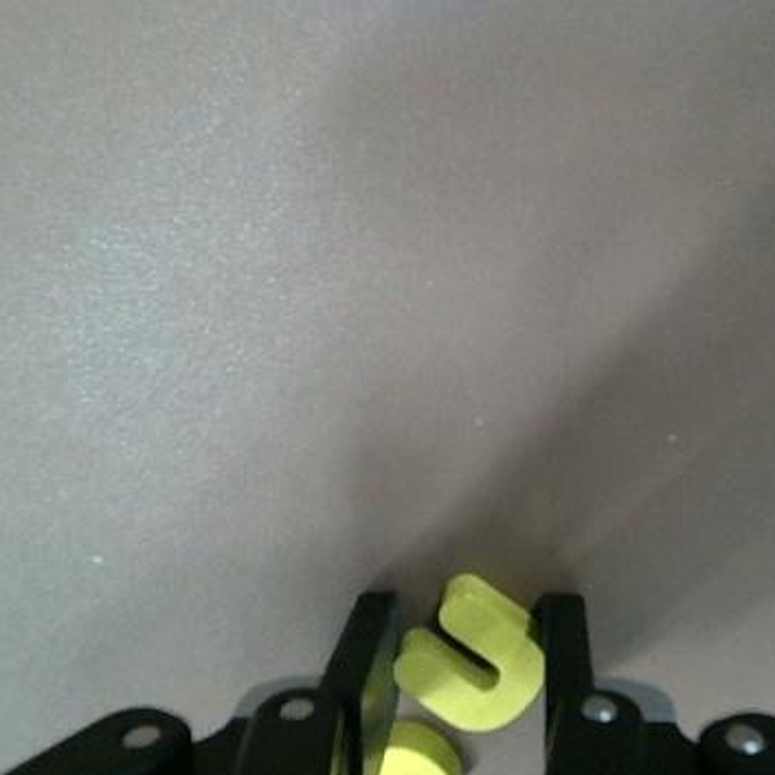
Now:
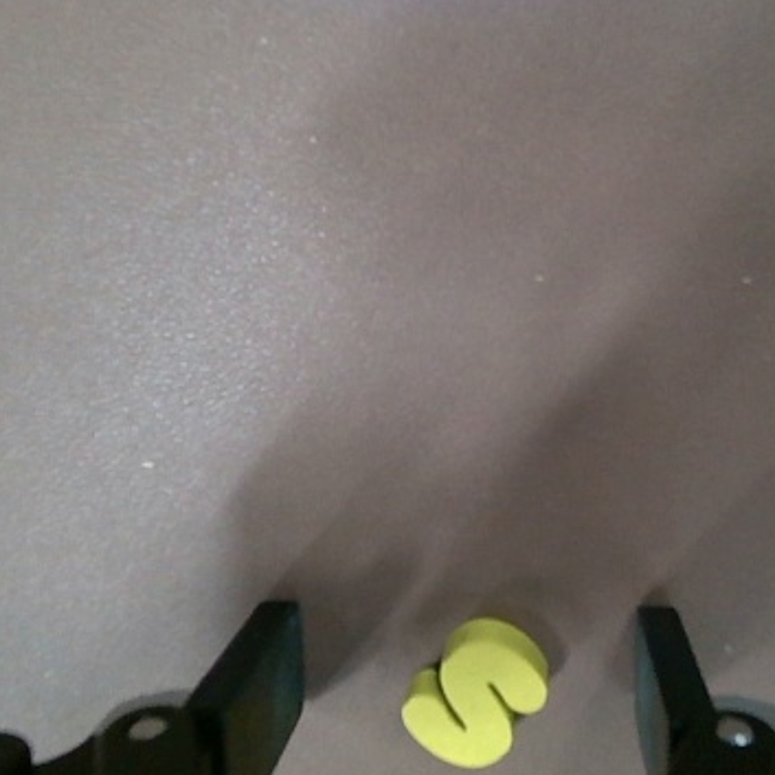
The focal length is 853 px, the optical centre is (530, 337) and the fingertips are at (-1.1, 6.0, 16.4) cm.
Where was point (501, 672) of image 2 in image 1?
[413, 773]
